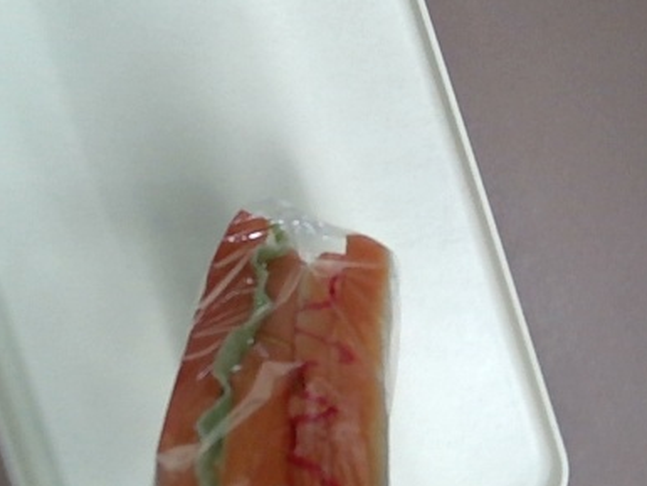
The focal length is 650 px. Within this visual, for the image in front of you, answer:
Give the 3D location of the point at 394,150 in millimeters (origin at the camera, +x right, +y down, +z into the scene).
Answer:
(35, -46, 321)

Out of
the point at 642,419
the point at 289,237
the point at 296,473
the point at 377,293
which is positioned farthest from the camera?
the point at 642,419

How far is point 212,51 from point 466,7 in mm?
127

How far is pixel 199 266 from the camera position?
0.33m

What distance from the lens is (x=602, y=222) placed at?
318mm

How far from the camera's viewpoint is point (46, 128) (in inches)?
13.00

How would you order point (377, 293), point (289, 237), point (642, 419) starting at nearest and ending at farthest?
point (377, 293)
point (289, 237)
point (642, 419)

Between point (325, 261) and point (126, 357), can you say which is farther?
point (126, 357)

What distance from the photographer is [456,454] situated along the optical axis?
0.32m

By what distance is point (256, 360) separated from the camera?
14.5cm

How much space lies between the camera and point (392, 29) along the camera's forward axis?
321mm

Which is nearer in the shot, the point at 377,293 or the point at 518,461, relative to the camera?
the point at 377,293

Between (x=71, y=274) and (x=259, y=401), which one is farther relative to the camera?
(x=71, y=274)

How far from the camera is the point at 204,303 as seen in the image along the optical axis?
0.17 metres

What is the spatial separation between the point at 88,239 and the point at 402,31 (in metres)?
0.19

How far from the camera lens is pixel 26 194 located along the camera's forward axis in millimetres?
331

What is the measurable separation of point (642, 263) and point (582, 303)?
36 millimetres

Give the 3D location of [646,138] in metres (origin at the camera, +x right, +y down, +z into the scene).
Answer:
(0.158, -0.051, 0.316)

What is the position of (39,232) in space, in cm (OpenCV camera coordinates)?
(-14.5, -0.5, 33.1)

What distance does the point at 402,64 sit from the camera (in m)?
0.32

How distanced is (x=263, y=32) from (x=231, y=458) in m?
0.25

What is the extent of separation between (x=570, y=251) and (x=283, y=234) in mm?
191
